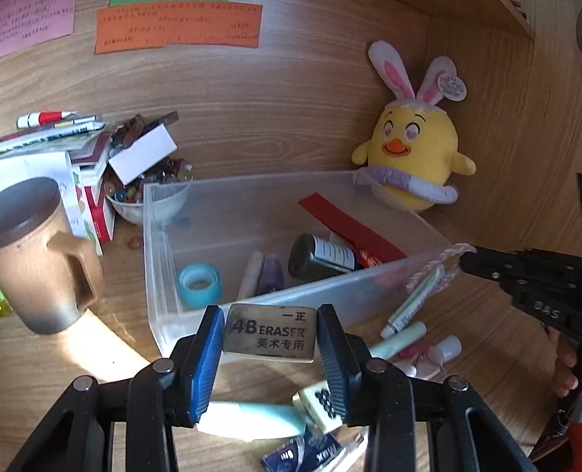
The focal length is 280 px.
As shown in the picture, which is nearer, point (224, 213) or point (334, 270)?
point (334, 270)

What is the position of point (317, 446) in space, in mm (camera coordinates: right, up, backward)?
(20, -137, -143)

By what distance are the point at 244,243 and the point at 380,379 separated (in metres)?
0.255

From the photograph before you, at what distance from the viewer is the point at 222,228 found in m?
0.302

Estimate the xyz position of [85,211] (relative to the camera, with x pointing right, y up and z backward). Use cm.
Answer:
(-20.5, 2.7, -22.5)

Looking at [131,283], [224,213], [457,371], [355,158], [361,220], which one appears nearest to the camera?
[457,371]

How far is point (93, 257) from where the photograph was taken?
0.155m

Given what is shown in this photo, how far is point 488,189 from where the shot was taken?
36.5cm

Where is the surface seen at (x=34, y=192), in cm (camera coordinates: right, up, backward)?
(-19.2, 3.5, -14.3)

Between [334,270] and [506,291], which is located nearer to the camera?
[506,291]

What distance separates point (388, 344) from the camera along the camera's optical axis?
0.694 ft

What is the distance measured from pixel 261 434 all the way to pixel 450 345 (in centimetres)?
17.5

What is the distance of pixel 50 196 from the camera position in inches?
5.62

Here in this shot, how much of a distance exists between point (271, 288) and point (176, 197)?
0.130m

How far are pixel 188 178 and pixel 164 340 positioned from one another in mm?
215

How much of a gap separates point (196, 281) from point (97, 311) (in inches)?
3.97

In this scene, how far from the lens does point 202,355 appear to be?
0.262ft

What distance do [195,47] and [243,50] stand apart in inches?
2.47

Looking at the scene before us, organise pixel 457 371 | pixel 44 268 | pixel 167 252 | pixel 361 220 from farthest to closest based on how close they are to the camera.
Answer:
pixel 361 220 > pixel 167 252 > pixel 457 371 > pixel 44 268

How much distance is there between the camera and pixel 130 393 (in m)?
0.058

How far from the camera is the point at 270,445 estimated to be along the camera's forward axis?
0.147 metres

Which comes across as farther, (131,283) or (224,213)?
(224,213)

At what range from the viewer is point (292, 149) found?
0.423m
